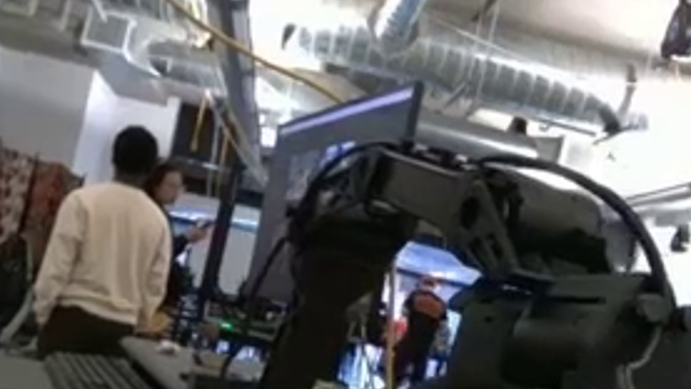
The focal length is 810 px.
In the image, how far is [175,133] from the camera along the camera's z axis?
18.054 ft

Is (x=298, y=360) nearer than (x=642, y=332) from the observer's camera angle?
No

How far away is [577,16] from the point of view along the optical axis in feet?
14.474

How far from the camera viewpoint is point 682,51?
4105 mm

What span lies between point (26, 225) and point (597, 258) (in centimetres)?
511.7

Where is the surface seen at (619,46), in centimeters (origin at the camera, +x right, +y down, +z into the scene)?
(151.2, -80.5, 458.2)

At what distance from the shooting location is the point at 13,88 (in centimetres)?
533.3

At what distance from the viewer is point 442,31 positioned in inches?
181.45

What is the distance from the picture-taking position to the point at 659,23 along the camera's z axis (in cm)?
424.2

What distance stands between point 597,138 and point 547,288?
486.7 cm

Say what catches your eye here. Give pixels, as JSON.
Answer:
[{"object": "person", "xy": [103, 235]}]

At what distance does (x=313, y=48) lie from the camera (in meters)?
4.711

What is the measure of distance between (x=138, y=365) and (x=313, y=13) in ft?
11.294

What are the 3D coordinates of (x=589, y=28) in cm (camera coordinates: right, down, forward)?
(131.6, -88.0, 449.0)

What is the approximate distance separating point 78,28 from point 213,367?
4446mm

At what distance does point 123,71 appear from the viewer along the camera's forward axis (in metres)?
5.519
